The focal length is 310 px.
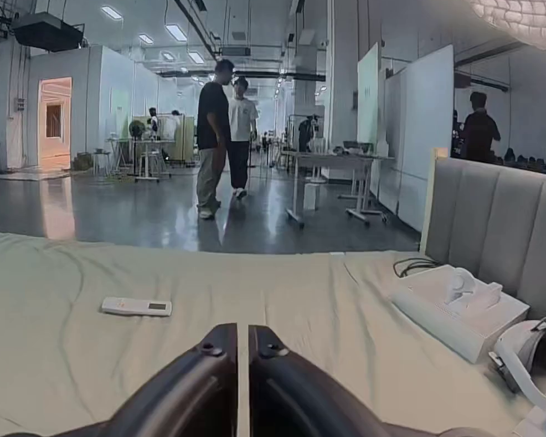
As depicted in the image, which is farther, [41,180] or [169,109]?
[169,109]

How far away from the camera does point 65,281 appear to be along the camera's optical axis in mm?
712

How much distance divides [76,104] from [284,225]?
19.452ft

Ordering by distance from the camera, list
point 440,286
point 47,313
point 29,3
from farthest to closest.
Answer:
point 29,3 → point 440,286 → point 47,313

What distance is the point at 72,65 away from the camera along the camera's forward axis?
569.8 centimetres

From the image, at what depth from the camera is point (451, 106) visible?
2.33 metres

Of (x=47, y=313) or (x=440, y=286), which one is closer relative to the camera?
(x=47, y=313)

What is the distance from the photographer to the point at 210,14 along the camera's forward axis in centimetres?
650.1

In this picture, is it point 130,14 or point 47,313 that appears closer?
point 47,313

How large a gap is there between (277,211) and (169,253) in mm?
2848

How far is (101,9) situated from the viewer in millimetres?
5608

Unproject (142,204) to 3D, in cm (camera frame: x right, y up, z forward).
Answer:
(-167.0, 16.5, 381.9)

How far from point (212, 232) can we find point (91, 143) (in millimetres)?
5025

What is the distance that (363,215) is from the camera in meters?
3.56

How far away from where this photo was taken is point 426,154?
2.86 m

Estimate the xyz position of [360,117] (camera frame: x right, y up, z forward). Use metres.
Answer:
(1.314, 1.466, 4.423)

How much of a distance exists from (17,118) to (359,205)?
7.59 meters

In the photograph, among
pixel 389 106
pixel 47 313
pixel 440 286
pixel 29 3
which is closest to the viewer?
pixel 47 313

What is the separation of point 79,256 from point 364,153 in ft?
10.44

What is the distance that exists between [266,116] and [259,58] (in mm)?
1538

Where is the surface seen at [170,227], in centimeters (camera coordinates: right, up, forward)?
(-101.6, -10.1, 302.4)

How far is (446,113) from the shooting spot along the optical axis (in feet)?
7.97

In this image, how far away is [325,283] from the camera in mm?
856
